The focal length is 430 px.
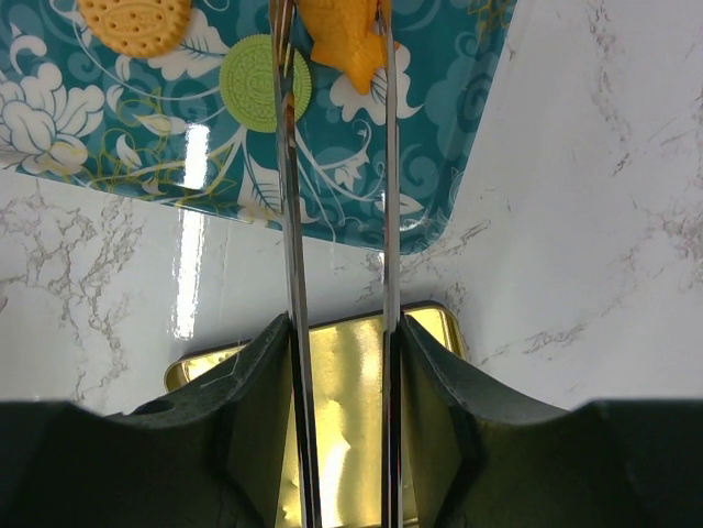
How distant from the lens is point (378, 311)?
253mm

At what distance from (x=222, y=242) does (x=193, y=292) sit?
1.38 inches

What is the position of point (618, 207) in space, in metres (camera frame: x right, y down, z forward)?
(0.151, -0.032, 0.238)

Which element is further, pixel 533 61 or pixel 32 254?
pixel 32 254

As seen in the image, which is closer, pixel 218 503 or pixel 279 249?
pixel 218 503

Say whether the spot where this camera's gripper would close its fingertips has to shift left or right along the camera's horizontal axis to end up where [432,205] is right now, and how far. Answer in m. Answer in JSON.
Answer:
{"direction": "right", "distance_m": 0.046}

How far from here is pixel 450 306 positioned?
0.254 meters

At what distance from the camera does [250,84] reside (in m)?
0.207

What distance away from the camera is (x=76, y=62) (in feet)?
0.679

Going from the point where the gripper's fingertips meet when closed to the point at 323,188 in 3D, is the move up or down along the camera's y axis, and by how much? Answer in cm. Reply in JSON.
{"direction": "up", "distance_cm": 6.1}

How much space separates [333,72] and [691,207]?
0.212 m

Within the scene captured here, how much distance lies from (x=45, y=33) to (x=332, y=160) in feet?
0.486

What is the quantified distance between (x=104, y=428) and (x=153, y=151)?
210 millimetres

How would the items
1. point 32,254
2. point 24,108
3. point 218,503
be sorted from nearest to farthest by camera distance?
point 218,503
point 24,108
point 32,254

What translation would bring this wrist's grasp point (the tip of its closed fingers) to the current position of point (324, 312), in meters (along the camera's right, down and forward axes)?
(-0.013, 0.008, 0.105)

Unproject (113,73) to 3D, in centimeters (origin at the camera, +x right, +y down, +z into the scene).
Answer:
(-11.5, -9.4, 20.9)

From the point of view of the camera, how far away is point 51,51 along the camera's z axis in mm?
205

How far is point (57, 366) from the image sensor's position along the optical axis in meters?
0.262

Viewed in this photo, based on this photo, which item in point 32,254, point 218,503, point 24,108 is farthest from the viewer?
point 32,254

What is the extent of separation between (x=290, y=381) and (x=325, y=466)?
0.595 feet

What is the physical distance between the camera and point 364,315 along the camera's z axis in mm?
251

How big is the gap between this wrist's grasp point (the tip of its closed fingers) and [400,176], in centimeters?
10.7

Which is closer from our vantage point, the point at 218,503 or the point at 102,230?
the point at 218,503

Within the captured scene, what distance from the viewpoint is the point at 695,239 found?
24.5 cm

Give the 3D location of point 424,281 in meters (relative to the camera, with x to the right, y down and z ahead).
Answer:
(0.044, 0.009, 0.249)

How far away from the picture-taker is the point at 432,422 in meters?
0.084
